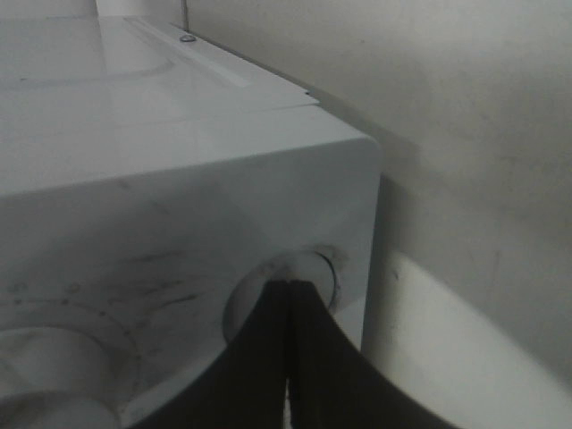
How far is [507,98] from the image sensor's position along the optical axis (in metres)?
0.10

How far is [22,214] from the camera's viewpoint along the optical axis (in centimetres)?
8.2

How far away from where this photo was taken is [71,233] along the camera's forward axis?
8.7 centimetres

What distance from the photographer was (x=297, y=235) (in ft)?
0.37

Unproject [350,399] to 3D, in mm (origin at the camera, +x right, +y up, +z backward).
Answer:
(9, -29, -66)

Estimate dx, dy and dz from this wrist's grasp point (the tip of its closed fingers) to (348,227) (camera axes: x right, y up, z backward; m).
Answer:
(0.016, 0.024, 0.000)

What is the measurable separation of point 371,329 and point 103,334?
4.13 inches

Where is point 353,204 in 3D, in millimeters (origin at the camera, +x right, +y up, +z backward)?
(18, -1, -118)

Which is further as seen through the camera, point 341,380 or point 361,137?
point 361,137

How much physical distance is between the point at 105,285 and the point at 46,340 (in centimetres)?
1.4

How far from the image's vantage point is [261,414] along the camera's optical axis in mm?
61

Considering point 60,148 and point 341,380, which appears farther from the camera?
point 60,148

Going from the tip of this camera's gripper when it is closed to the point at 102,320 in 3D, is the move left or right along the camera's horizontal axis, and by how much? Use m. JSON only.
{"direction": "left", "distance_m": 0.040}

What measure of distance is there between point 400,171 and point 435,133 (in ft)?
0.06

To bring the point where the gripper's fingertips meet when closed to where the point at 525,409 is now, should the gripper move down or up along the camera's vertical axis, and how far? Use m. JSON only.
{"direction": "down", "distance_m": 0.022}

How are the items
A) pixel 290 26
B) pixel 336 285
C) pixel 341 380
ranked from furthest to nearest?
1. pixel 290 26
2. pixel 336 285
3. pixel 341 380

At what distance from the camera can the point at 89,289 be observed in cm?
9.3

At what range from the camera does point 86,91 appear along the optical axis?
13.5cm

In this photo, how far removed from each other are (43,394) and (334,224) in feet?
0.24

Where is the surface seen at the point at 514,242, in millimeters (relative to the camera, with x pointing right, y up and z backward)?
(54, -10, -108)

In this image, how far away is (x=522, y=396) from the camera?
4.48 inches

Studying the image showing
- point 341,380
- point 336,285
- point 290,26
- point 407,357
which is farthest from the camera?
point 290,26

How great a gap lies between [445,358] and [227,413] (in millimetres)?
96

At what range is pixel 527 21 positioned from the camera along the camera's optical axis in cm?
9.5

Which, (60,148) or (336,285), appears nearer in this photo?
(60,148)

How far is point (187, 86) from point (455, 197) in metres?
0.09

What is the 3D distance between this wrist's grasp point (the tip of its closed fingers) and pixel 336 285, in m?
0.02
